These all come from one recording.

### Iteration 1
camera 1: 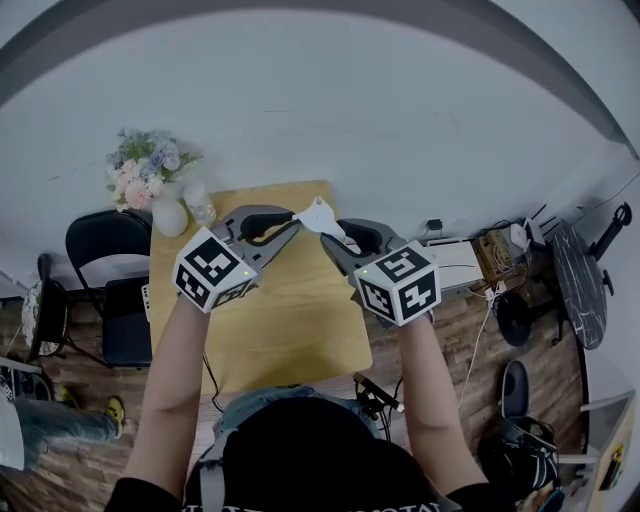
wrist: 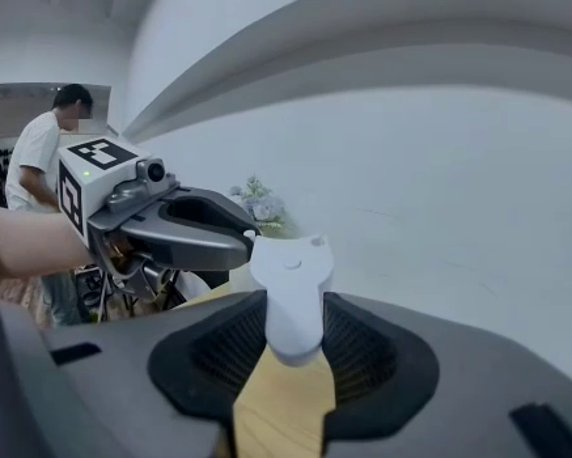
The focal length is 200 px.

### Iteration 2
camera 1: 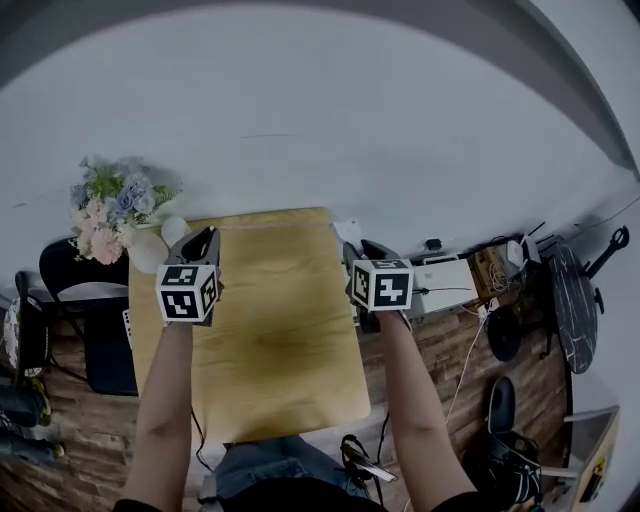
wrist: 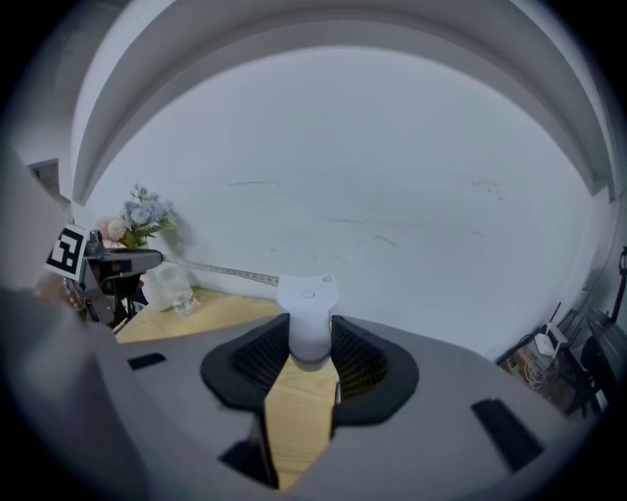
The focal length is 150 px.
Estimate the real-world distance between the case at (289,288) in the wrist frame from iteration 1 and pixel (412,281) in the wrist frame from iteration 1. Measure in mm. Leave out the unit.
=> 411
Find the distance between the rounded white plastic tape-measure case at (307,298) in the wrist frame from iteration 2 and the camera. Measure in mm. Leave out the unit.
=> 116
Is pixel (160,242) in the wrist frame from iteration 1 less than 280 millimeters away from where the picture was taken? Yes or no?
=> yes
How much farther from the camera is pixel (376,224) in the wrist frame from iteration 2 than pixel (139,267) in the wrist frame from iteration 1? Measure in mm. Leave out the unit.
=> 102
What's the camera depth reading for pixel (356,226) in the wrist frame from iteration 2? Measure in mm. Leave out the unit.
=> 277
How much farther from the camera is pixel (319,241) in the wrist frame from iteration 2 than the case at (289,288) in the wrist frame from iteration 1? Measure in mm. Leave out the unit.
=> 183
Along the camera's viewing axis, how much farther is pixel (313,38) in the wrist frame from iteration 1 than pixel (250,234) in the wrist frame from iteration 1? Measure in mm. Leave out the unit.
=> 220
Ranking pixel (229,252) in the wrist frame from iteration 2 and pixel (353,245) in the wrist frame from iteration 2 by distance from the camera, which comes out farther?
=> pixel (229,252) in the wrist frame from iteration 2
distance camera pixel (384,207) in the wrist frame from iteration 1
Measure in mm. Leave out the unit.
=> 407
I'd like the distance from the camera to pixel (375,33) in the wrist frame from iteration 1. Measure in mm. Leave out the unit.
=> 297
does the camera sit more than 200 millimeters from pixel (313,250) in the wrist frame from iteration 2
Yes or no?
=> yes
